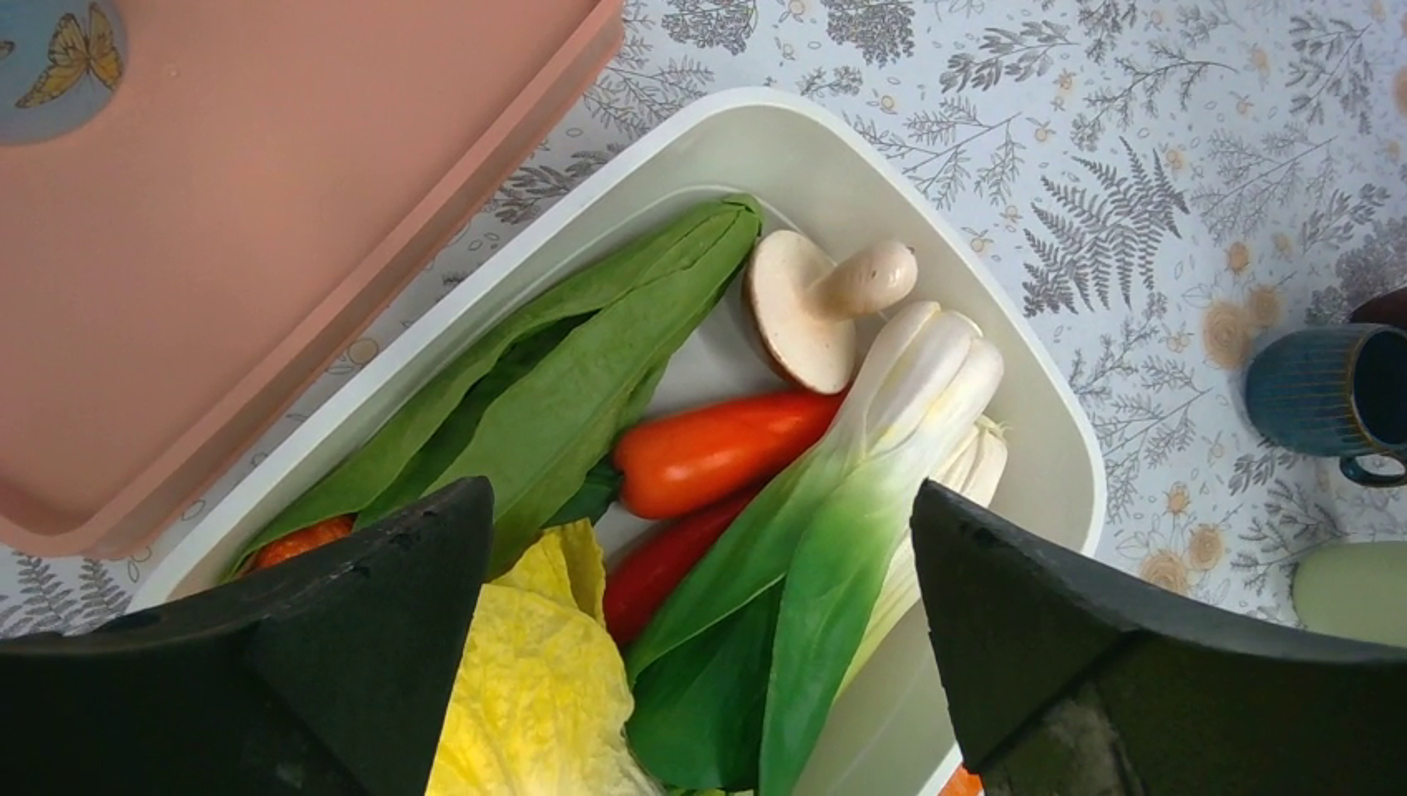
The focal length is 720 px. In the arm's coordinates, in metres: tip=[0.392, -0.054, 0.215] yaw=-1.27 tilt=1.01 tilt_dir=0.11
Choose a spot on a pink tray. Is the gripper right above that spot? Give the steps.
Pink tray: pixel (226, 219)
Going straight down, the gripper lands at: (588, 488)
Gap right in the image ≈ -0.148 m
Gap up in the image ≈ 0.109 m
Image right, in the arm's axes = (cos(yaw), sin(yaw)) = (cos(-1.27), sin(-1.27)) = (0.296, -0.955)
Image up, in the arm's axes = (-sin(yaw), cos(yaw)) = (0.955, 0.296)
Move = gap right × image right + gap up × image up = -0.148 × (0.296, -0.955) + 0.109 × (0.955, 0.296) = (0.060, 0.174) m
New position = tip + move = (0.392, -0.054) + (0.060, 0.174) = (0.452, 0.120) m
Length of the move = √(0.060² + 0.174²) = 0.184 m
Lined up (within 0.02 m)? 0.184 ≥ 0.02, so no
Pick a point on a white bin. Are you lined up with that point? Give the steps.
White bin: pixel (754, 141)
Going straight down, the gripper lands at: (588, 488)
Gap right in the image ≈ 0.066 m
Gap up in the image ≈ 0.153 m
Image right, in the arm's axes = (cos(yaw), sin(yaw)) = (cos(-1.27), sin(-1.27)) = (0.296, -0.955)
Image up, in the arm's axes = (-sin(yaw), cos(yaw)) = (0.955, 0.296)
Move = gap right × image right + gap up × image up = 0.066 × (0.296, -0.955) + 0.153 × (0.955, 0.296) = (0.166, -0.018) m
New position = tip + move = (0.392, -0.054) + (0.166, -0.018) = (0.558, -0.072) m
Length of the move = √(0.166² + (-0.018)²) = 0.167 m
Lined up (within 0.02 m)? 0.167 ≥ 0.02, so no
